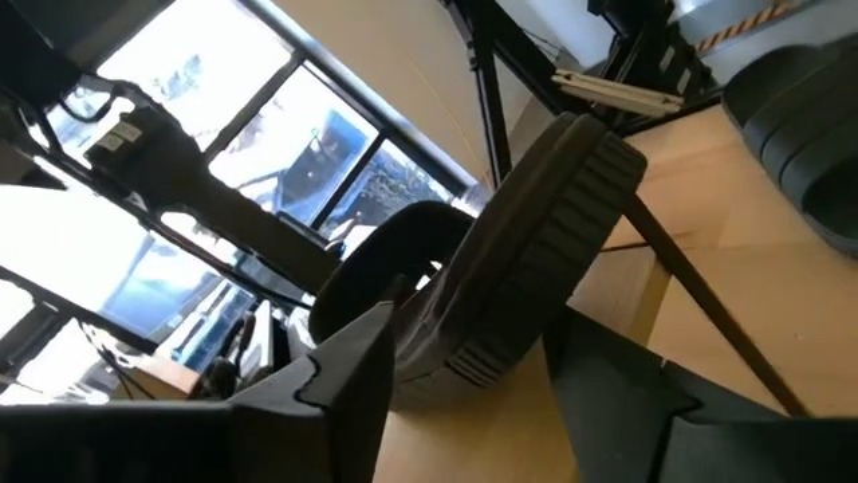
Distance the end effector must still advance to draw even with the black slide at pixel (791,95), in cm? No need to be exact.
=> 20 centimeters
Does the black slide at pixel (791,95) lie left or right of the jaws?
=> right
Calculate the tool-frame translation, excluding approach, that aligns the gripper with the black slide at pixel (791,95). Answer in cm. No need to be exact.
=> right 23 centimeters, then up 5 centimeters
